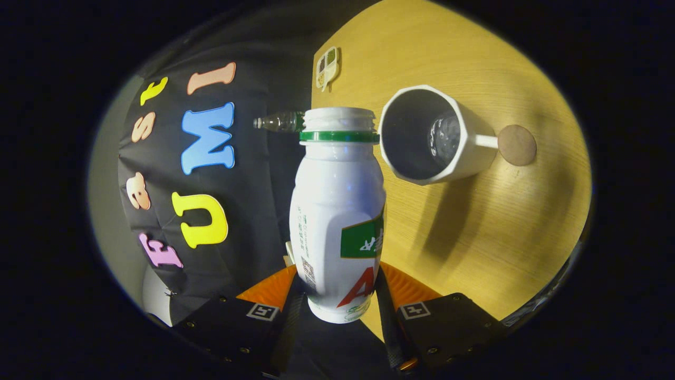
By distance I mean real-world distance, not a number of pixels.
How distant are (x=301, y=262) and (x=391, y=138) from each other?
13.5cm

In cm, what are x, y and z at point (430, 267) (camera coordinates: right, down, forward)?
(14.9, 13.8, 24.3)

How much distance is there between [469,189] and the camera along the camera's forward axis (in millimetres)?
172

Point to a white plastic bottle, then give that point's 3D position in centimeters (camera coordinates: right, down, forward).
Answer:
(337, 211), at (-0.2, 0.7, 7.6)

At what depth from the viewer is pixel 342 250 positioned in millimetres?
83

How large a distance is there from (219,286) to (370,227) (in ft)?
3.71

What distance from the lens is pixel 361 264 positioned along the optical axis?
3.49 inches

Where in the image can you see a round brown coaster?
(517, 145)

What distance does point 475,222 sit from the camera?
0.555 ft

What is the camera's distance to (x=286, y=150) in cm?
70.6

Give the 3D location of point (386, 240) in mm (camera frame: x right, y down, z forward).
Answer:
(90, 105, 340)

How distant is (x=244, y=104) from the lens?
580 millimetres

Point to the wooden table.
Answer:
(491, 237)

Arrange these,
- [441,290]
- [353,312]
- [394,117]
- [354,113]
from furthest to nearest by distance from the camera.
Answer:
[441,290]
[394,117]
[353,312]
[354,113]

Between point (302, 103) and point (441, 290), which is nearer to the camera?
point (441, 290)

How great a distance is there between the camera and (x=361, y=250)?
85 millimetres

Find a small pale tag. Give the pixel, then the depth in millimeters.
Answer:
(327, 68), 377 millimeters

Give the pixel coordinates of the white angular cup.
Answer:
(437, 135)

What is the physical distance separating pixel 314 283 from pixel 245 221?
75.2 cm

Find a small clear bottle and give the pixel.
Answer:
(277,122)

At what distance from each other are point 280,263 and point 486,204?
0.91 m

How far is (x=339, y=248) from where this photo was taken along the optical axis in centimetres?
8.2

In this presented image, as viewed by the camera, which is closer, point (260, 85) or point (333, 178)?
point (333, 178)
